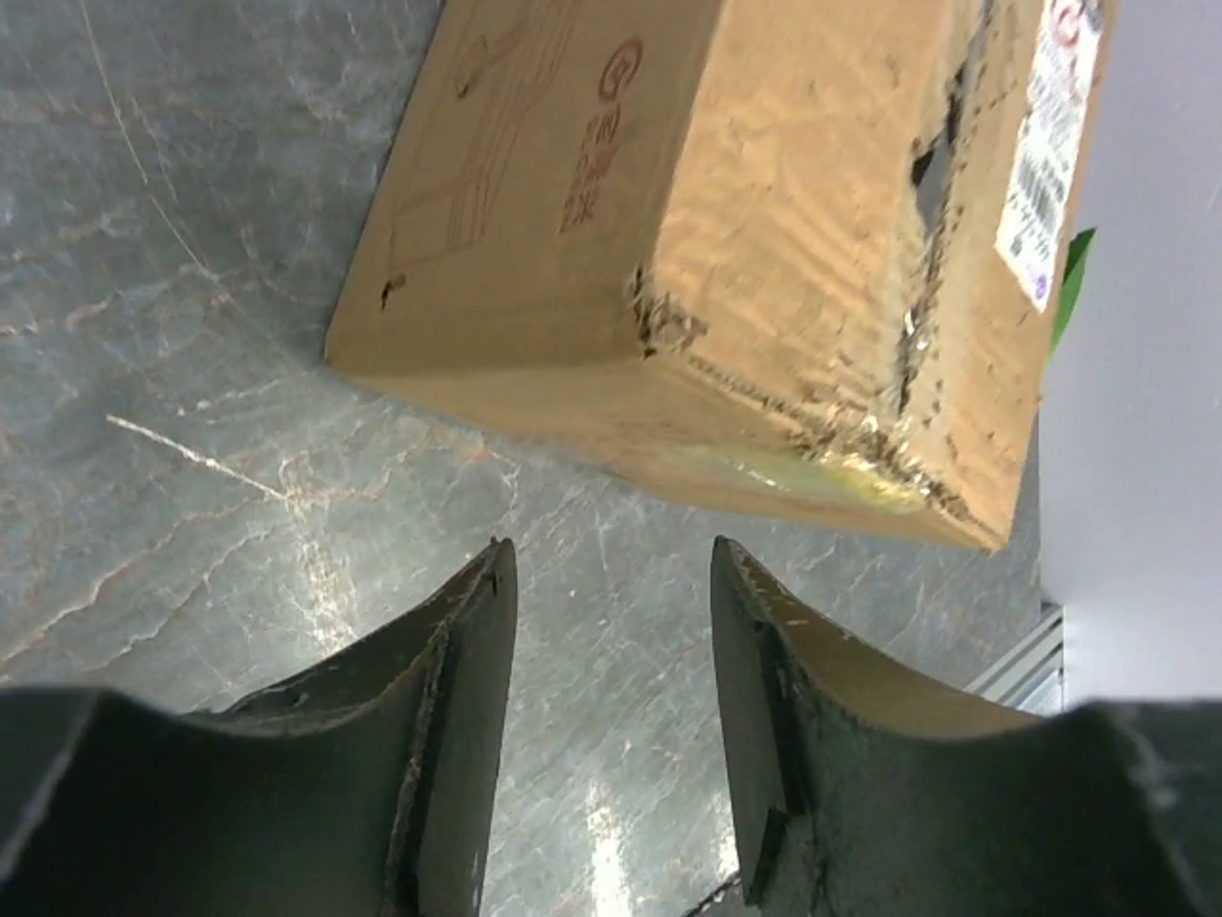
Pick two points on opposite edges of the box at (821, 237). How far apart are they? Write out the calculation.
True span ≈ 24.6 cm
Edges: (393, 153), (1056, 283)
Apparent span = √((1056 − 393)² + (283 − 153)²) = 676 px
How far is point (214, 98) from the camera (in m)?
0.25
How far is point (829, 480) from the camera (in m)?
0.20
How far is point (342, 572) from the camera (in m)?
0.29
